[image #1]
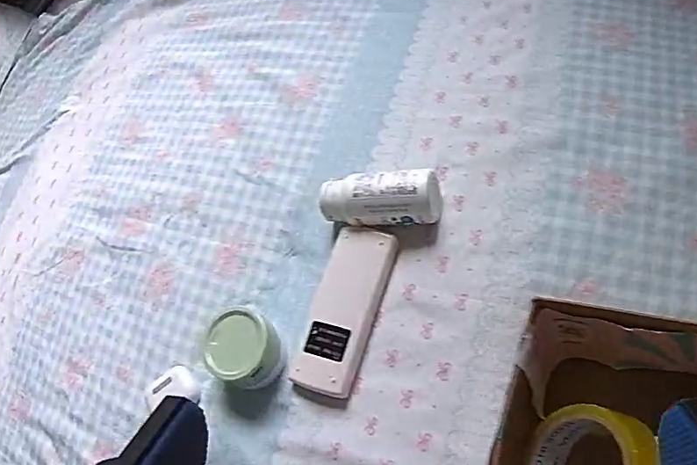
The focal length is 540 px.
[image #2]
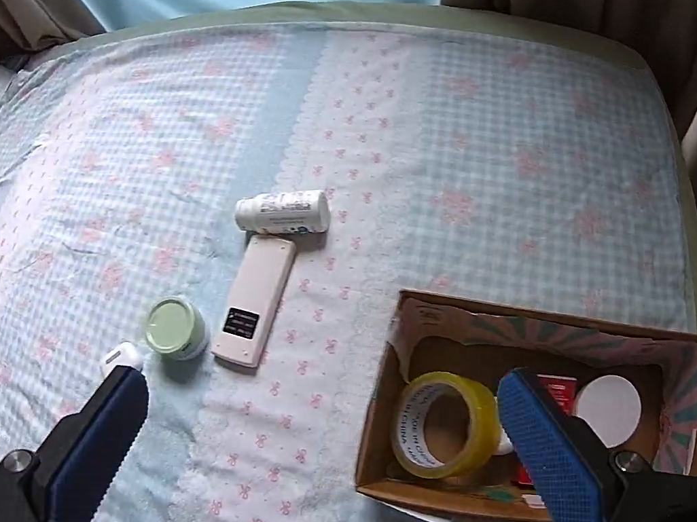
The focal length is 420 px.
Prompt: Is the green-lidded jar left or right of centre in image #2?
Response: Left

